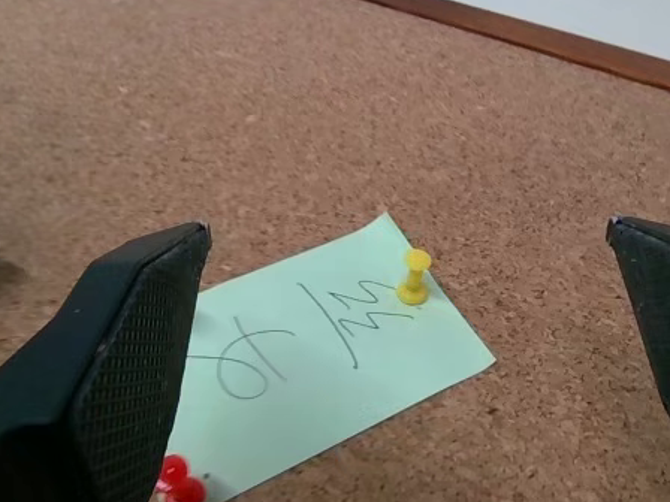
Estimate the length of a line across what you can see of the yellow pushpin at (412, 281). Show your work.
Real span ≈ 1.4 cm
Edge pixels: (410, 305), (417, 249)
Span in pixels = √((417 - 410)² + (305 - 249)²) = 56 px
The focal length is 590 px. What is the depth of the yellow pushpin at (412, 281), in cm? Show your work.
Distance from the camera = focal length · real span / span in pixels = 590 · 1.4 / 56 = 14.8 cm
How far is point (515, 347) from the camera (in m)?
0.136
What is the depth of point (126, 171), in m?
0.183
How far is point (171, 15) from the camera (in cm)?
25.9
